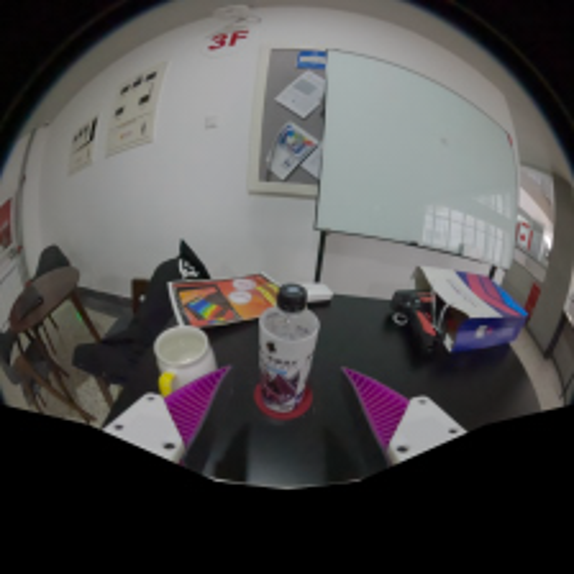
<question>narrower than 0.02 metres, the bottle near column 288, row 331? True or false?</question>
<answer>false</answer>
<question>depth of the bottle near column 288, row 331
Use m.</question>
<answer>0.231</answer>
